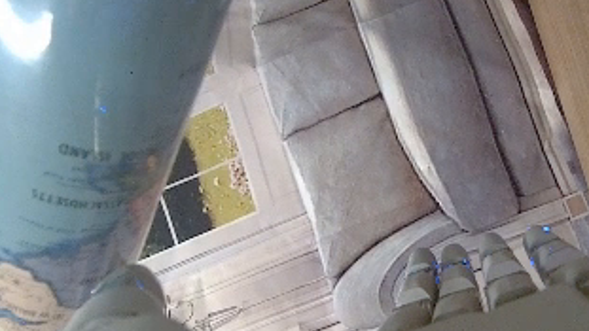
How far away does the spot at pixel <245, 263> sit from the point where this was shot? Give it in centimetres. 61.7 cm
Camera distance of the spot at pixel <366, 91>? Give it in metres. 0.585 m
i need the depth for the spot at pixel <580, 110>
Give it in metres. 0.425 m
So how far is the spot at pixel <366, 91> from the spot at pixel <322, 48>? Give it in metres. 0.090 m
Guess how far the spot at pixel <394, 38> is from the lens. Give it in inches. 23.1 in
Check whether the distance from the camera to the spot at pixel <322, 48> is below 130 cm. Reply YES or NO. YES
